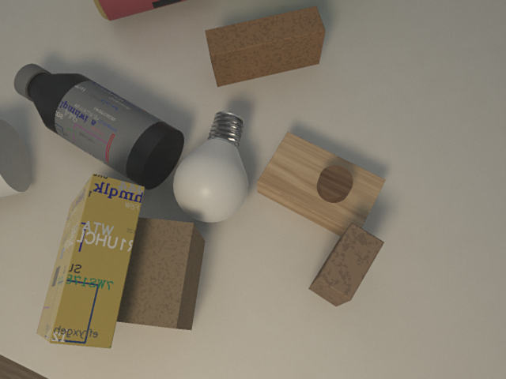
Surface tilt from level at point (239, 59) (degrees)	90
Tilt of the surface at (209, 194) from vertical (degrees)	56
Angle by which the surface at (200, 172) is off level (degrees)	8
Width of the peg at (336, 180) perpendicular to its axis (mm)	25
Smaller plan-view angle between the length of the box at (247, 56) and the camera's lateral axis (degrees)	14
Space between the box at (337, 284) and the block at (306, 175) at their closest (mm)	5
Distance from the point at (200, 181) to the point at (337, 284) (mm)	117
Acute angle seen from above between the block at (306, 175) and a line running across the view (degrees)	30
